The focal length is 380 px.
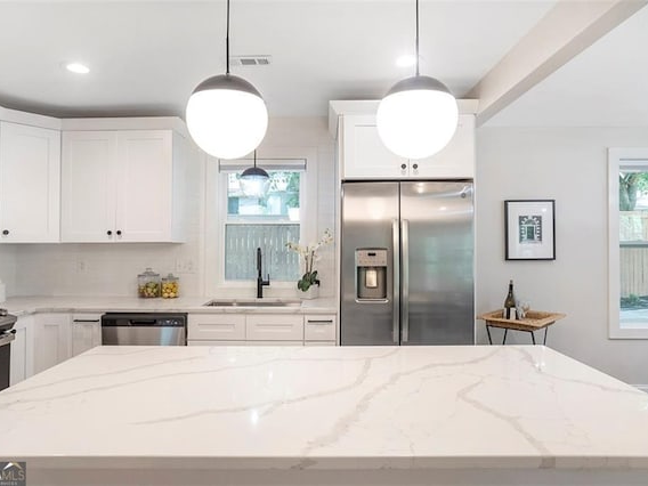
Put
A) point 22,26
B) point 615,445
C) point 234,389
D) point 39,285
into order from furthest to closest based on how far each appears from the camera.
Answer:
1. point 39,285
2. point 22,26
3. point 234,389
4. point 615,445

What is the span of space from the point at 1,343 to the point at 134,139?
169 cm

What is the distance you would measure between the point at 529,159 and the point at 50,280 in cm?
438

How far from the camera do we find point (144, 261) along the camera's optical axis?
11.1 ft

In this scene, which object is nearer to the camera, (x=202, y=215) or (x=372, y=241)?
(x=372, y=241)

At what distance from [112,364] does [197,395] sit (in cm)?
50

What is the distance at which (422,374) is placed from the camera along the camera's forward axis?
1.31m

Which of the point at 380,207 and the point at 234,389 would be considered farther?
the point at 380,207

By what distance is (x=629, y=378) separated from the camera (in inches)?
133

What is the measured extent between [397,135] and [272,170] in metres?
2.40

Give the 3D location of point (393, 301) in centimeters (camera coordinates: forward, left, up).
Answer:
(268, -48, -41)

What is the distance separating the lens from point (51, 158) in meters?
3.01

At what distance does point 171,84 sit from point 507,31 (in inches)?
84.8

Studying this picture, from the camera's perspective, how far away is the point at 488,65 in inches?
95.4

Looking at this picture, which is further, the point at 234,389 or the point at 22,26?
the point at 22,26

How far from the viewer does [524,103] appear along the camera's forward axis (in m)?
3.03

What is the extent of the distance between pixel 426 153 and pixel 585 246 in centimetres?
293

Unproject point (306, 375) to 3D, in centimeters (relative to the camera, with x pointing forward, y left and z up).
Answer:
(129, 6, -45)

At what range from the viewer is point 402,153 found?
123cm

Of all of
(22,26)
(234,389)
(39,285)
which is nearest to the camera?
(234,389)

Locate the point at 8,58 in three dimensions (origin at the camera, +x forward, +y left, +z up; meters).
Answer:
(2.30, 1.92, 1.12)

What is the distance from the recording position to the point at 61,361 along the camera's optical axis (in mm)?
2793

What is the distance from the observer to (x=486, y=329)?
11.0 feet
